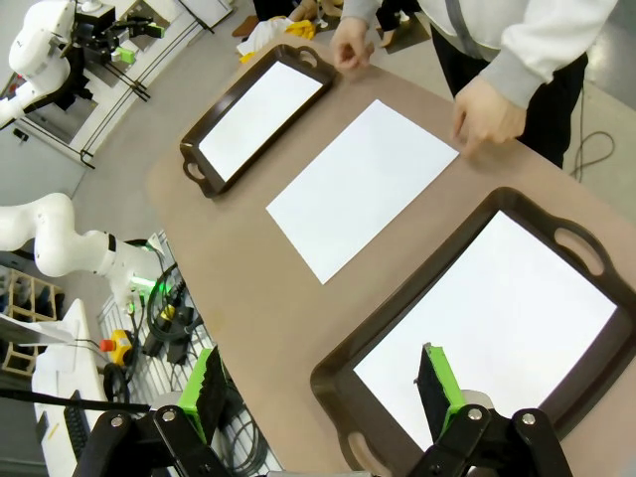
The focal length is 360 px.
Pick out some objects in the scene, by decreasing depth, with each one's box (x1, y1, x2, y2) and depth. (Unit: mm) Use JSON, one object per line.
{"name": "yellow cloth", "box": [240, 20, 316, 64], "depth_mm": 2300}
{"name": "black keyboard", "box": [64, 391, 90, 460], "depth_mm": 839}
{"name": "brown tray", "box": [180, 45, 337, 198], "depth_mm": 801}
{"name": "white paper sheet", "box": [199, 62, 321, 182], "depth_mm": 784}
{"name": "white paper sheet", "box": [267, 100, 457, 284], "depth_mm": 580}
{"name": "brown tray", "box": [310, 188, 636, 477], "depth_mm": 452}
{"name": "white paper sheet", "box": [355, 212, 616, 449], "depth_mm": 396}

